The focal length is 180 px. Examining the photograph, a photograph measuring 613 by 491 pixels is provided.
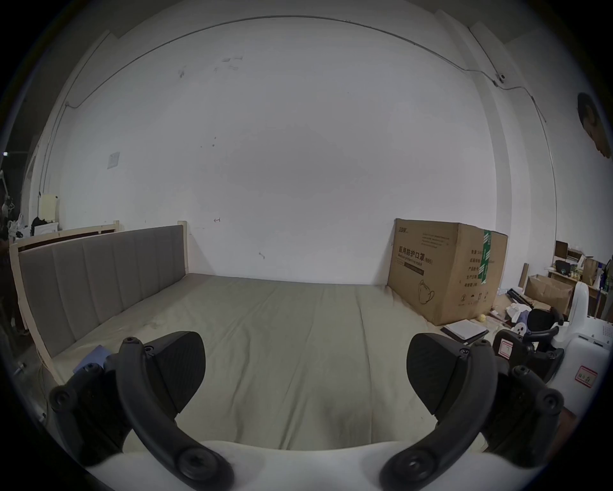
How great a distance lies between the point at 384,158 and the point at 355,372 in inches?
50.70

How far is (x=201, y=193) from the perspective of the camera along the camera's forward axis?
1.12 meters

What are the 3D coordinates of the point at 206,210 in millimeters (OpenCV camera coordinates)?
(-706, -252, 1137)

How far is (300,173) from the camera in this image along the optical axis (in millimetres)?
1133

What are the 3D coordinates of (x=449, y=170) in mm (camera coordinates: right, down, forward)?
(1221, -648, 1146)

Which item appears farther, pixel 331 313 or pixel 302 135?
pixel 302 135

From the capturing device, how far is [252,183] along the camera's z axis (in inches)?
44.43

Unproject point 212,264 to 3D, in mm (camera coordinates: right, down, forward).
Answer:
(-678, 129, 1196)

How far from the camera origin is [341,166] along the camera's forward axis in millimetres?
1134

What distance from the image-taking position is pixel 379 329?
675 mm

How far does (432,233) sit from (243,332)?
39.02 inches

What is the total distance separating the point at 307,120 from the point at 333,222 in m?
0.74

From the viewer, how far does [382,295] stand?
105.7 cm

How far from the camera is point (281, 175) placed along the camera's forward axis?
1129mm

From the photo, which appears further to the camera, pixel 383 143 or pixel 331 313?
pixel 383 143

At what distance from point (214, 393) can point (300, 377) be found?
237 millimetres

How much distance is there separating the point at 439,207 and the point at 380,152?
655 mm

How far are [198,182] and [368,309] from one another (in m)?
1.37

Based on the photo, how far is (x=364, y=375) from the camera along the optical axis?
16.84 inches

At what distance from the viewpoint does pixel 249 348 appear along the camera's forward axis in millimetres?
521
